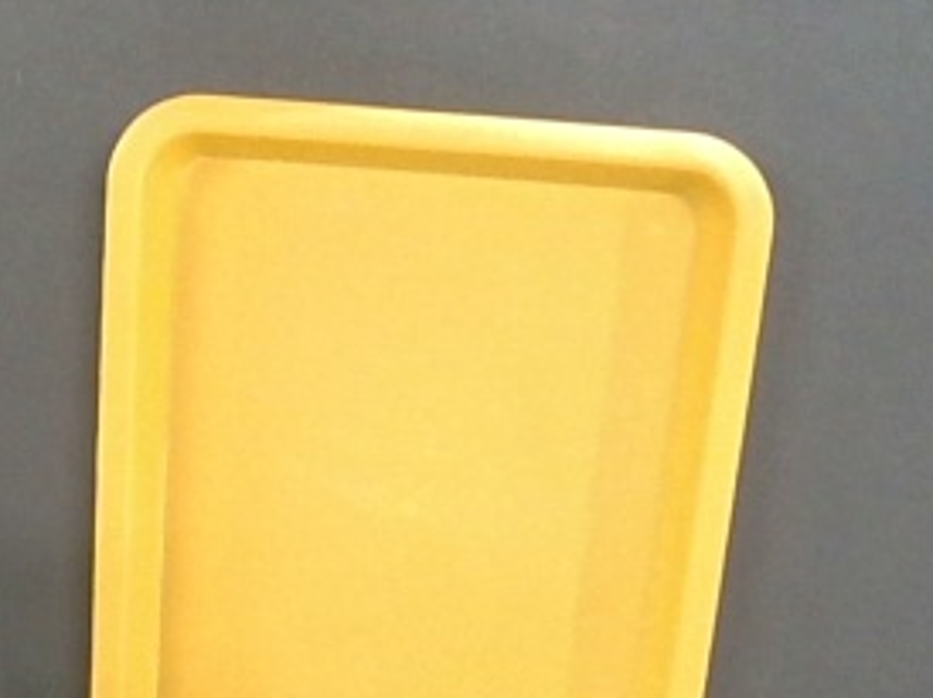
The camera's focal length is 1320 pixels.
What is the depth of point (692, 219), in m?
0.548
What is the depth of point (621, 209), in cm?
54.8
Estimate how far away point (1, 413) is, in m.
0.580
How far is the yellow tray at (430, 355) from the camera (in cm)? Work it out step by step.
Actual size: about 26.4 cm
Opposite edges: (101, 472), (726, 520)
Apparent size = sqrt((726 - 101)^2 + (520 - 472)^2) = 627 px
Distance from the camera = focal length * actual size / apparent size = 1320 * 26.4 / 627 = 55.6 cm
